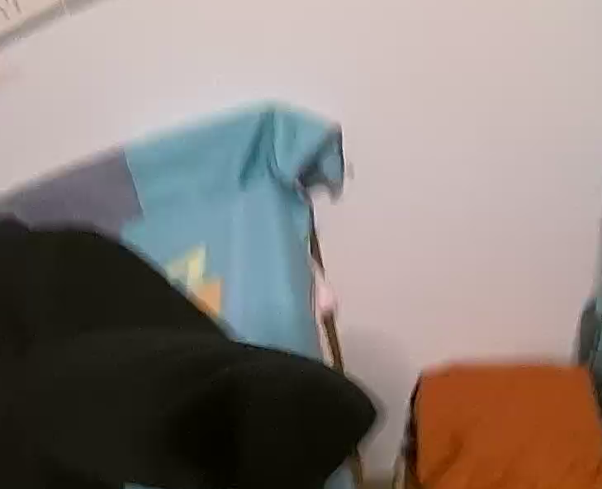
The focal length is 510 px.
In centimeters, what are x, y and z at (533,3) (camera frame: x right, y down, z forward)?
(21.4, -23.3, 40.2)

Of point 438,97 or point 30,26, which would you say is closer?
point 30,26

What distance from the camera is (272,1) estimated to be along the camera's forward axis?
0.394m

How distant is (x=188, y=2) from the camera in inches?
15.17

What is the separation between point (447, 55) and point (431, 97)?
0.143 ft

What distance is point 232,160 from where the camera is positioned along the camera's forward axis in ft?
1.483

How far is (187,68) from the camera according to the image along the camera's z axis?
0.420m

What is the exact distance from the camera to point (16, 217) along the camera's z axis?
17.82 inches

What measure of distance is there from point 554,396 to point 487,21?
49.2 cm

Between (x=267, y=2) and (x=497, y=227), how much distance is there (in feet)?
1.085

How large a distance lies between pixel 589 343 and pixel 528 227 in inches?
9.27

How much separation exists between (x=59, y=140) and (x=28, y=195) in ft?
0.214

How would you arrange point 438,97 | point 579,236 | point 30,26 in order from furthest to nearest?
point 579,236, point 438,97, point 30,26

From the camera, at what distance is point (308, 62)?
42.7 centimetres

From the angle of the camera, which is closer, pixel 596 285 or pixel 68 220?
pixel 68 220

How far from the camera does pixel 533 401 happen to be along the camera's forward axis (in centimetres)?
62.7

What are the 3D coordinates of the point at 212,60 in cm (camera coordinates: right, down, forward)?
(-7.1, -16.1, 41.9)

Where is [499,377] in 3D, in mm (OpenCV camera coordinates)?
(277, 172, 653)

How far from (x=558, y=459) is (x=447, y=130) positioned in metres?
0.442

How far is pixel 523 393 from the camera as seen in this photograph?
63.6 centimetres

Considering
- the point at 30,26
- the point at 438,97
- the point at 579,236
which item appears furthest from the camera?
the point at 579,236

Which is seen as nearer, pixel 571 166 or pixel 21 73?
pixel 21 73

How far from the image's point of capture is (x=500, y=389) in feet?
2.106
